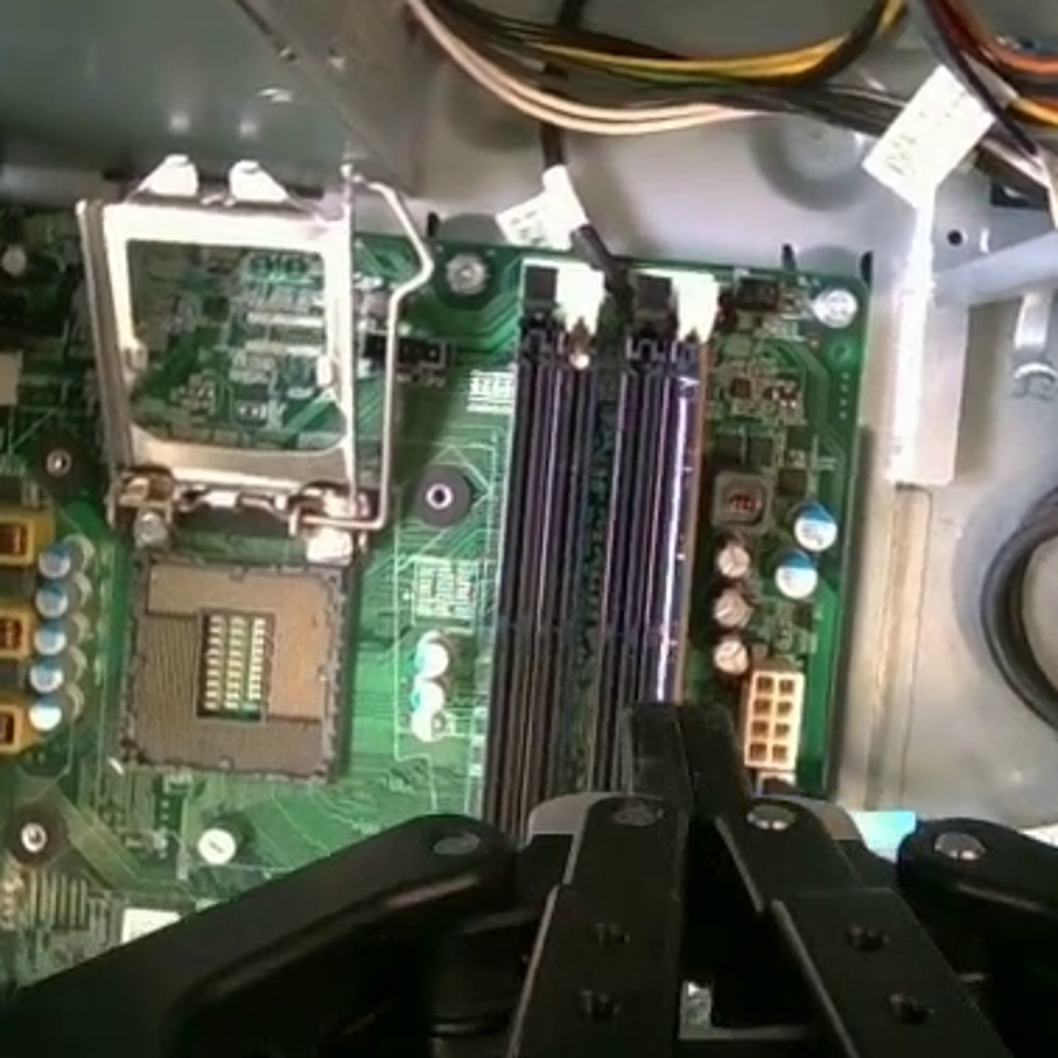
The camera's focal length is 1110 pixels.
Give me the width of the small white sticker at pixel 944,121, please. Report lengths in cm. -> The small white sticker at pixel 944,121: about 1.3 cm.
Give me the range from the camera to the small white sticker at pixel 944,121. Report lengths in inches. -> About 7.4 in from the camera.
